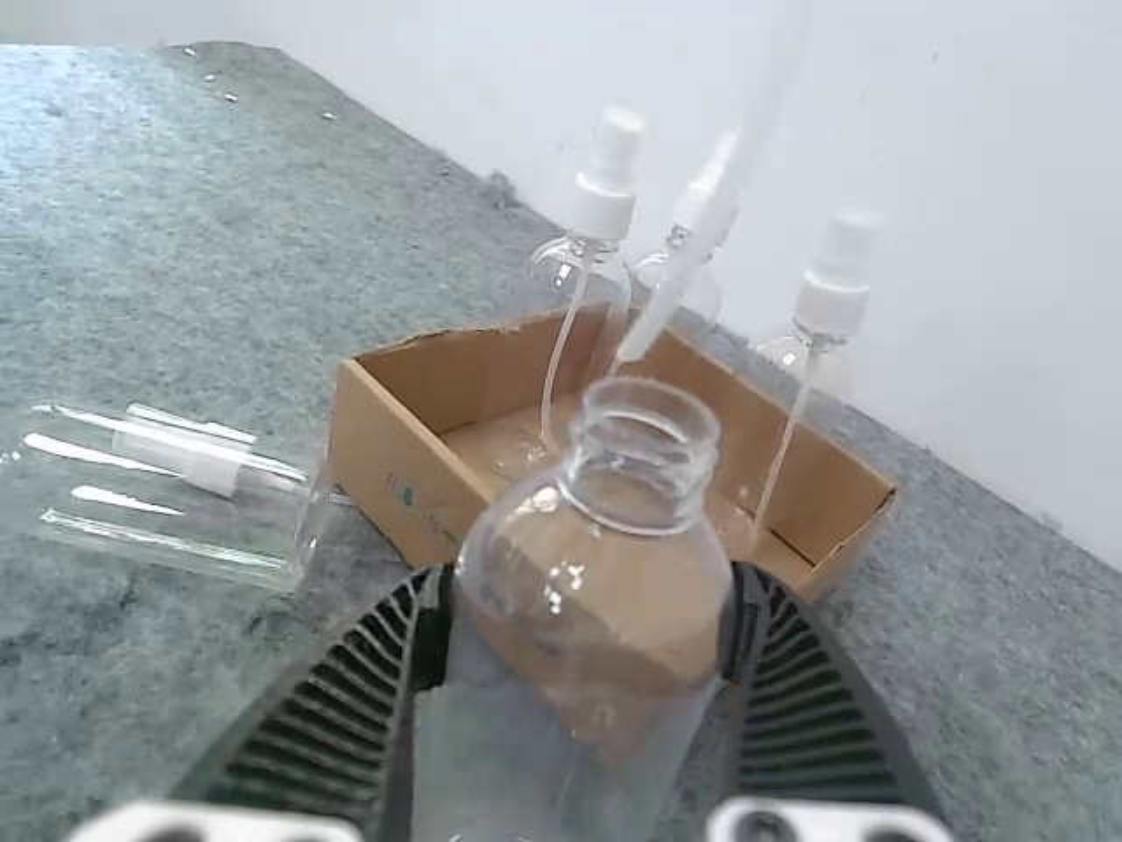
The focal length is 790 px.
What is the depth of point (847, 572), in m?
0.35
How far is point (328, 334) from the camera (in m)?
0.38
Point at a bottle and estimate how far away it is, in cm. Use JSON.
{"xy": [593, 577], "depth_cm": 11.3}
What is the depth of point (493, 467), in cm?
33.0
